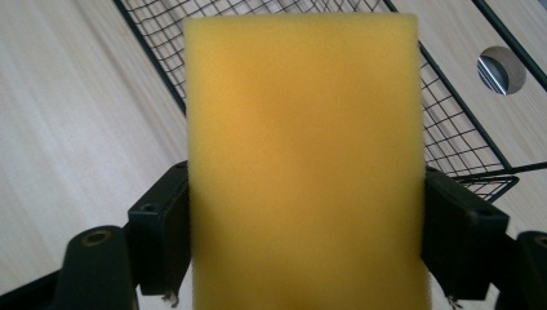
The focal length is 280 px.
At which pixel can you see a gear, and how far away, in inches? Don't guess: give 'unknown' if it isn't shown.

unknown

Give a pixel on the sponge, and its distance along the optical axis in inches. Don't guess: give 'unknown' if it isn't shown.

(303, 160), 2.8 inches

